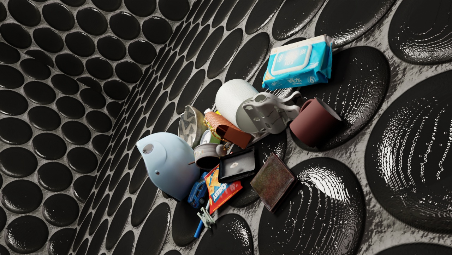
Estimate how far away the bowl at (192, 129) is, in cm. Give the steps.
Edge pixels: (199, 111), (183, 139)
Physical span: about 12.4 cm
Span in the image = sqrt((199 - 183)^2 + (139 - 111)^2) = 32 px
Focal length: about 320 px
Distance = focal length * physical span / span in the image = 320 * 12.4 / 32 = 124.0 cm
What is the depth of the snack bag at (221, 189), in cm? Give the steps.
Edge pixels: (209, 212), (241, 184)
Physical span: about 12.2 cm
Span in the image = sqrt((241 - 209)^2 + (212 - 184)^2) = 43 px
Distance = focal length * physical span / span in the image = 320 * 12.2 / 43 = 90.8 cm
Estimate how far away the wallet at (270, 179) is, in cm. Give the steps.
Edge pixels: (285, 164), (260, 198)
Physical span: about 10.0 cm
Span in the image = sqrt((285 - 260)^2 + (198 - 164)^2) = 42 px
Distance = focal length * physical span / span in the image = 320 * 10.0 / 42 = 76.2 cm
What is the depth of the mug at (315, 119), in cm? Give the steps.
Edge pixels: (297, 138), (329, 106)
Physical span: about 9.9 cm
Span in the image = sqrt((329 - 297)^2 + (138 - 106)^2) = 45 px
Distance = focal length * physical span / span in the image = 320 * 9.9 / 45 = 70.4 cm
